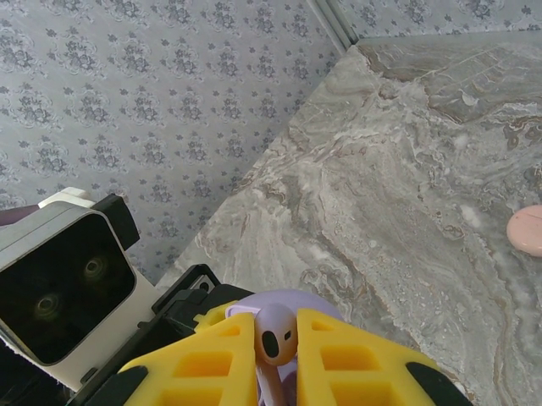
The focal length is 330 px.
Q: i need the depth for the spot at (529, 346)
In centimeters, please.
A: It's roughly 27.3 centimeters from the lens.
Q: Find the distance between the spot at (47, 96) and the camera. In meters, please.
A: 0.535 meters or so.
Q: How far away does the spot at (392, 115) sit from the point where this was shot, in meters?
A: I'd say 0.518 meters.
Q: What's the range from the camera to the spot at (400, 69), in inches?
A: Maybe 22.3 inches.
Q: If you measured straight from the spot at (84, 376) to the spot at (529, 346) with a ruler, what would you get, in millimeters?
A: Roughly 326 millimeters.
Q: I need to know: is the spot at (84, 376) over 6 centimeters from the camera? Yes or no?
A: Yes.
